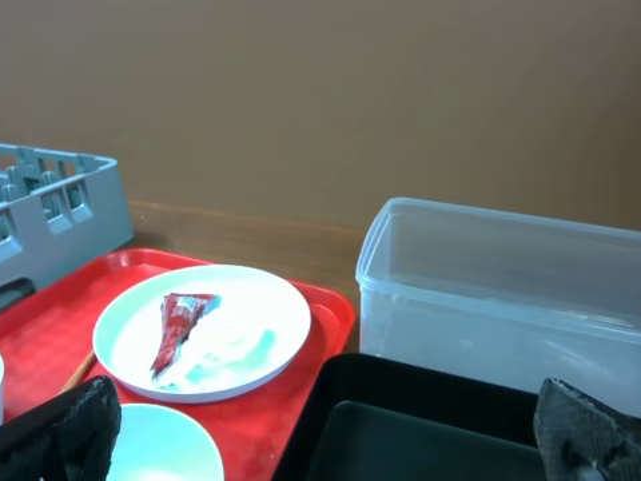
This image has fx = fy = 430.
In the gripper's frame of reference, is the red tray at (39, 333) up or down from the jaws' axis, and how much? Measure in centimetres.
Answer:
down by 16.4 cm
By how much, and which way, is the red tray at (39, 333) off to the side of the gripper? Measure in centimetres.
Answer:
left by 25.9 cm
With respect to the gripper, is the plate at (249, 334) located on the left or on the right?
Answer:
left
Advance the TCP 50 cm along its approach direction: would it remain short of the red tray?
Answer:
no
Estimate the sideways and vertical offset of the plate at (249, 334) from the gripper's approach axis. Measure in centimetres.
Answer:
left by 7.2 cm, down by 17.0 cm
